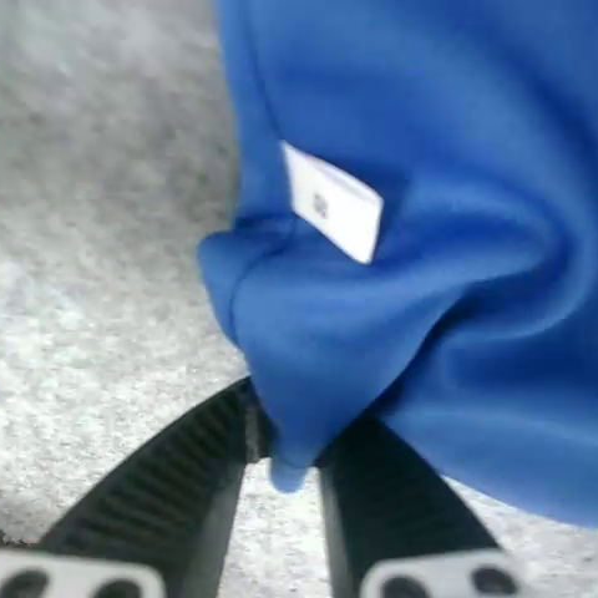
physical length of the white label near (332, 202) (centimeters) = 1.8
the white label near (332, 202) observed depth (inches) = 3.4
